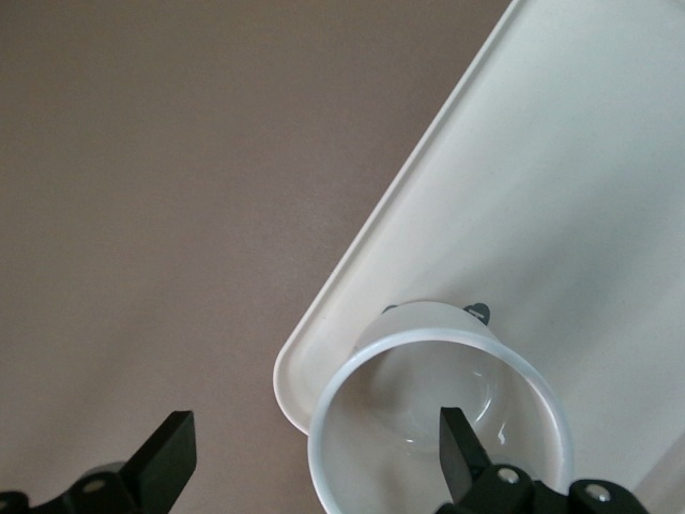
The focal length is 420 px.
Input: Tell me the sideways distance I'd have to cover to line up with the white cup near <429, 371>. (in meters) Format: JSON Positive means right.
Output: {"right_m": 0.056}
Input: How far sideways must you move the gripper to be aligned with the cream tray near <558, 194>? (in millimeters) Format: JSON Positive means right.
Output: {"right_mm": 122}
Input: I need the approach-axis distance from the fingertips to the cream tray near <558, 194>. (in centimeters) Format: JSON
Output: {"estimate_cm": 6.1}
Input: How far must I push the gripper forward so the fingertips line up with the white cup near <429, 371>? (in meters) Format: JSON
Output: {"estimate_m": 0.063}
